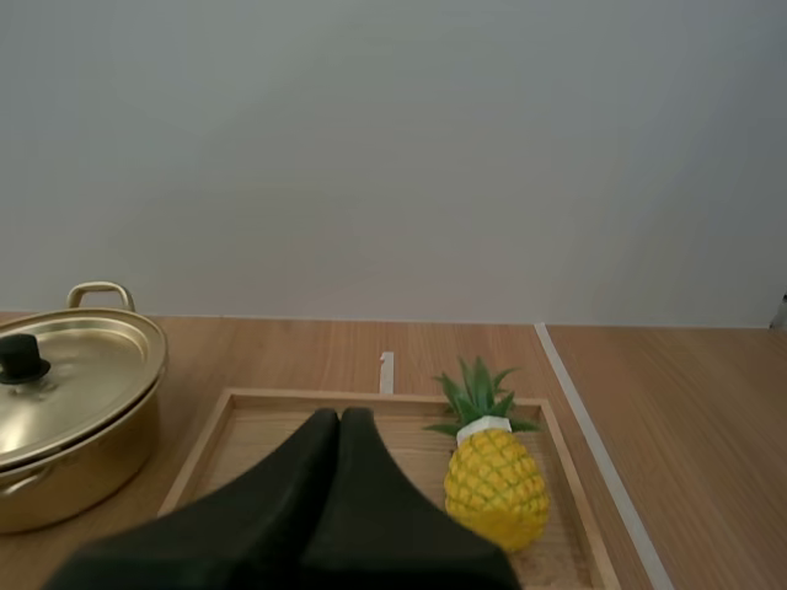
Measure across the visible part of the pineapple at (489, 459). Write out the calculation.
Real span ≈ 11.9 cm
Opposite edges: (471, 368), (508, 551)
Apparent span = √((508 − 471)² + (551 − 368)²) = 187 px
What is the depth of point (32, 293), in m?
0.524
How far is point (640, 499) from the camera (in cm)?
32.8
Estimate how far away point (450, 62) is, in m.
0.403
